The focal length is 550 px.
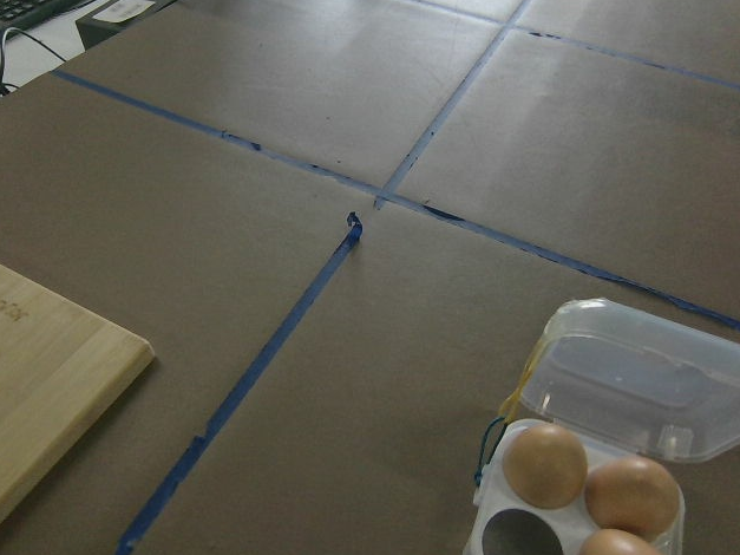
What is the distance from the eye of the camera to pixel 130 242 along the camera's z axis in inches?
18.00

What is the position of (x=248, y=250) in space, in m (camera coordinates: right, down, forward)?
(-0.101, -0.022, 0.458)

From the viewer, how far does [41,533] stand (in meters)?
0.298

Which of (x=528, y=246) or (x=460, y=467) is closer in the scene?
(x=460, y=467)

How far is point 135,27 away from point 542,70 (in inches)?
21.50

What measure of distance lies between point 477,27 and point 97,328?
0.681 m

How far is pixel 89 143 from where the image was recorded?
550 mm

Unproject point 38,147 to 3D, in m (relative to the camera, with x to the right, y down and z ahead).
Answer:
(-0.328, -0.129, 0.543)

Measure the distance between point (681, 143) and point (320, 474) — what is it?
54.4 cm

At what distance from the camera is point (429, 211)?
1.654ft

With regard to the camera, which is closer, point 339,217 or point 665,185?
point 339,217

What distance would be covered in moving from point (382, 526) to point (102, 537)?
0.154 metres

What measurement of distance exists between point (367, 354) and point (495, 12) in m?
0.681

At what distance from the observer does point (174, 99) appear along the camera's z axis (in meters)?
0.616

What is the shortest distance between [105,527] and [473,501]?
209 millimetres

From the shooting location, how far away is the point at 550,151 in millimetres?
585

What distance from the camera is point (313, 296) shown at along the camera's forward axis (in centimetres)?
42.7

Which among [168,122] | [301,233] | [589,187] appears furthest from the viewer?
[168,122]

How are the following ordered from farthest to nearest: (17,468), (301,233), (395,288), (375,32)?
1. (375,32)
2. (301,233)
3. (395,288)
4. (17,468)

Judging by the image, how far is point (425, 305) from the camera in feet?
1.401

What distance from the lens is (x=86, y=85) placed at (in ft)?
2.059

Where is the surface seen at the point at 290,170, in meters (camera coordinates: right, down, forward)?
(-0.077, -0.104, 0.536)

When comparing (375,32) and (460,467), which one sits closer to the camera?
(460,467)
